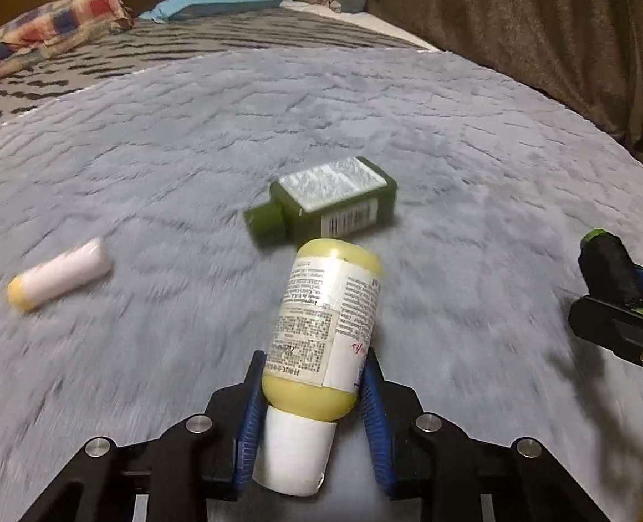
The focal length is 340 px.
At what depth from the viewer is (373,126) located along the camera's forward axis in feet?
0.967

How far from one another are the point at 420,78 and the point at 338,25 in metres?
0.630

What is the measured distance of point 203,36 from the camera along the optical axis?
66.7 cm

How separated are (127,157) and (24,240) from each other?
0.108 meters

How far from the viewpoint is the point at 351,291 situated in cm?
10.2

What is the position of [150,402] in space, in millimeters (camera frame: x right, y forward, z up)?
(-68, 115, -56)

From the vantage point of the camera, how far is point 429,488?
0.194 ft

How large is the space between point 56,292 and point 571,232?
342 millimetres

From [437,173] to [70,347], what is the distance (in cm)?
25.9

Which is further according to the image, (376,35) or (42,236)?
(376,35)

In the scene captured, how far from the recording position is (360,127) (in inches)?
11.37

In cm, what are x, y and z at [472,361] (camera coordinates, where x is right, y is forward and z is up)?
(6.6, 13.3, -4.3)

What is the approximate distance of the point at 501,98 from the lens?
1.514 feet

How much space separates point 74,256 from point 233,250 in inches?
3.44

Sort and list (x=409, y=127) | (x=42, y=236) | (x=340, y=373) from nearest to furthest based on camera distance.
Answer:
(x=340, y=373) → (x=42, y=236) → (x=409, y=127)

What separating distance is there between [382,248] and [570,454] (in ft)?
0.470

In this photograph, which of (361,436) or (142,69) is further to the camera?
(142,69)

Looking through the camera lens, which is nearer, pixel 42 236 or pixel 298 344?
pixel 298 344

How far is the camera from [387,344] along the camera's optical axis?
139 mm

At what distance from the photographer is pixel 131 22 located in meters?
0.906

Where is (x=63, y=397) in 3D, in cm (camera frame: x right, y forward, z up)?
(-11.2, 10.8, -5.8)

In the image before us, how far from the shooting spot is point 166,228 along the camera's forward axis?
183 mm

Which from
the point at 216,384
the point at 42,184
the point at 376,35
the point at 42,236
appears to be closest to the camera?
the point at 216,384
